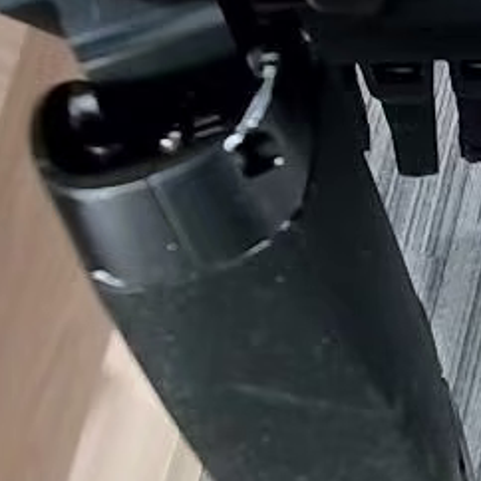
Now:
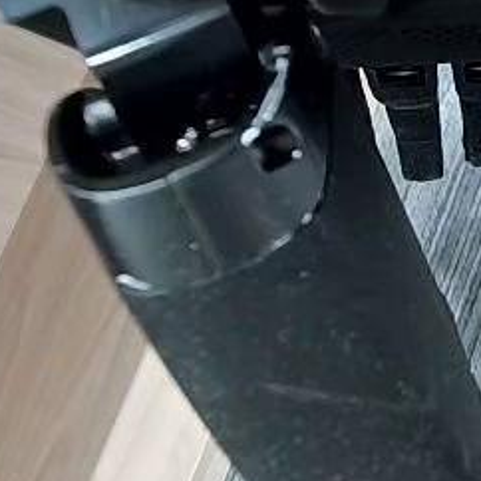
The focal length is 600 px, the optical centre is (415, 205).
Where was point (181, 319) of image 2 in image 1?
on the gripper
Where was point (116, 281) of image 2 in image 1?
on the gripper
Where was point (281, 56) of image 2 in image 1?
on the gripper
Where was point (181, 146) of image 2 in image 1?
on the gripper
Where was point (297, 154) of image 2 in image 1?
on the gripper
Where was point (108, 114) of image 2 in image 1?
on the gripper
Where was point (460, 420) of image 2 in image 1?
on the gripper
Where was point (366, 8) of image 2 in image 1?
on the gripper
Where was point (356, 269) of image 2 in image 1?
on the gripper
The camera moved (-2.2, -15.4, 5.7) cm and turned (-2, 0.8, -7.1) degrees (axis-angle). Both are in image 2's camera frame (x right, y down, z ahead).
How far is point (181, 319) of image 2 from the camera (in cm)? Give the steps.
Match in image 1: it moves with the camera, so can't triangulate
Depth ≈ 6.2 cm
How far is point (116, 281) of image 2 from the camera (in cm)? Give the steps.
Match in image 1: it moves with the camera, so can't triangulate
Depth ≈ 6.1 cm
